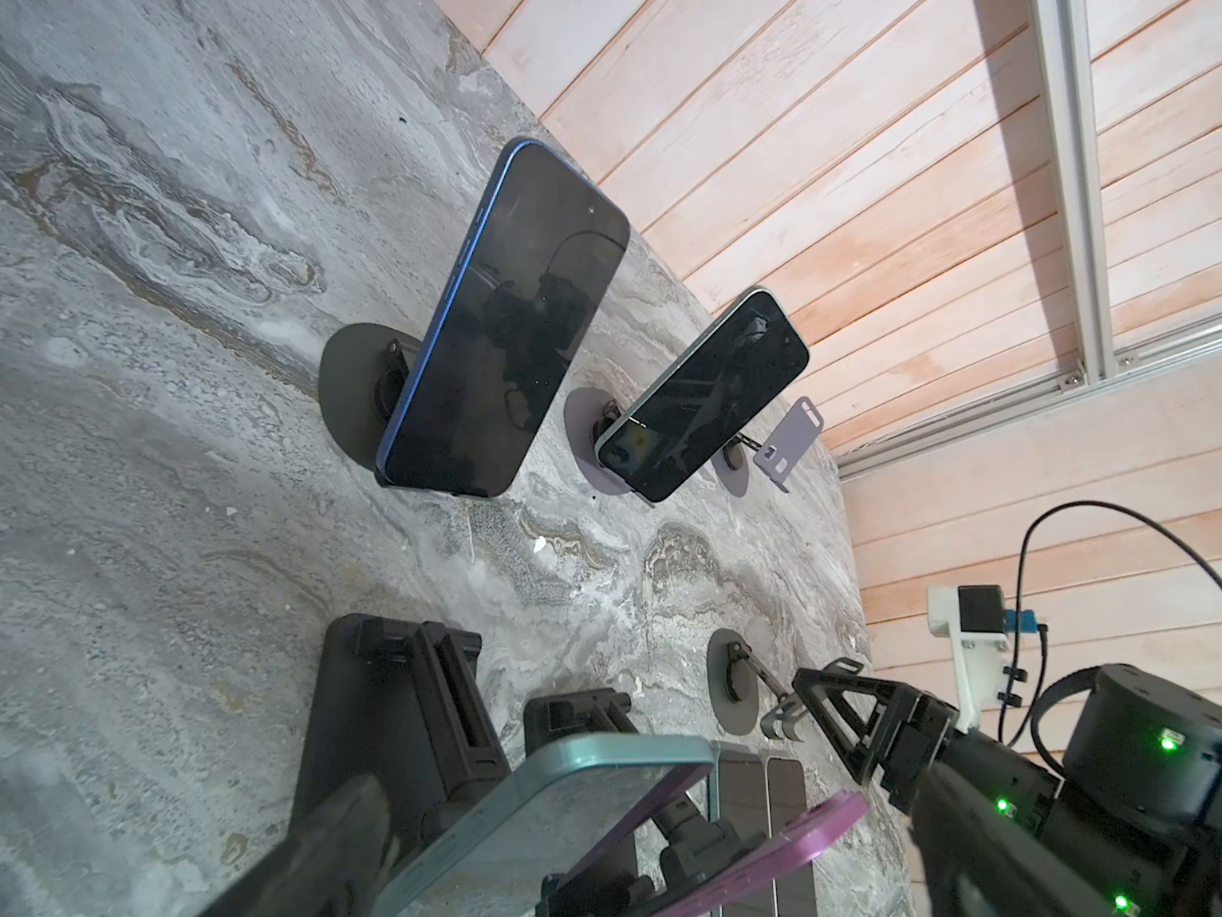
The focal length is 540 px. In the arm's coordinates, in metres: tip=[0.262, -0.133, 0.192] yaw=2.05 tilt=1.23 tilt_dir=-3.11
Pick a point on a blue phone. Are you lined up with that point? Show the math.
Blue phone: pixel (502, 323)
Spot straight below the gripper: (268, 818)
Offset right in the picture ≈ 0.000 m
Offset up in the picture ≈ 0.168 m
Picture right, in the arm's axes = (cos(yaw), sin(yaw)) = (cos(2.05), sin(2.05)) = (-0.461, 0.887)
Picture up, in the arm's axes = (-sin(yaw), cos(yaw)) = (-0.887, -0.461)
Move = offset right * picture right + offset up * picture up = 0.000 * (-0.461, 0.887) + 0.168 * (-0.887, -0.461) = (-0.149, -0.077) m
Goal = tip + move = (0.262, -0.133) + (-0.149, -0.077) = (0.113, -0.210) m
Length of the move = sqrt((-0.149)^2 + (-0.077)^2) = 0.168 m
Lined up (within 0.02 m)? 0.168 >= 0.02, so no
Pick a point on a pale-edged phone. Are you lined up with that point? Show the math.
Pale-edged phone: pixel (705, 393)
Spot straight below the gripper: (268, 818)
Offset right in the picture ≈ 0.137 m
Offset up in the picture ≈ 0.216 m
Picture right, in the arm's axes = (cos(yaw), sin(yaw)) = (cos(2.05), sin(2.05)) = (-0.461, 0.887)
Picture up, in the arm's axes = (-sin(yaw), cos(yaw)) = (-0.887, -0.461)
Move = offset right * picture right + offset up * picture up = 0.137 * (-0.461, 0.887) + 0.216 * (-0.887, -0.461) = (-0.255, 0.022) m
Goal = tip + move = (0.262, -0.133) + (-0.255, 0.022) = (0.007, -0.111) m
Length of the move = sqrt((-0.255)^2 + 0.022^2) = 0.256 m
Lined up (within 0.02 m)? 0.256 >= 0.02, so no
